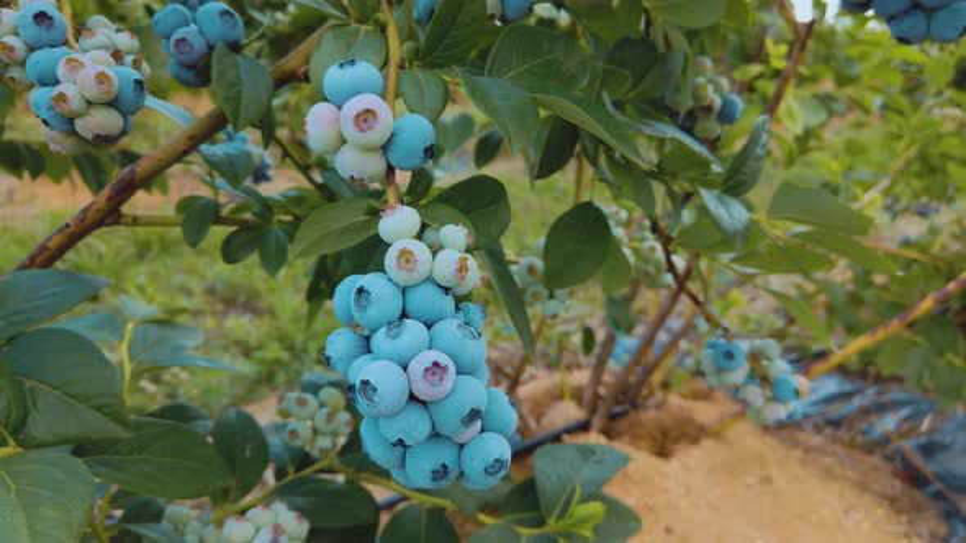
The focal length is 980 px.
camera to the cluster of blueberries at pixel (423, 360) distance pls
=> 237 millimeters from the camera.
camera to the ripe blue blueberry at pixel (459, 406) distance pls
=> 244 millimeters from the camera.
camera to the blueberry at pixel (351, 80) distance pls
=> 262 millimeters from the camera.
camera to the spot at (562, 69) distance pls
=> 316 millimeters from the camera.
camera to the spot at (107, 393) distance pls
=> 340 millimeters from the camera.
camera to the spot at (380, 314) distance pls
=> 246 millimeters from the camera.
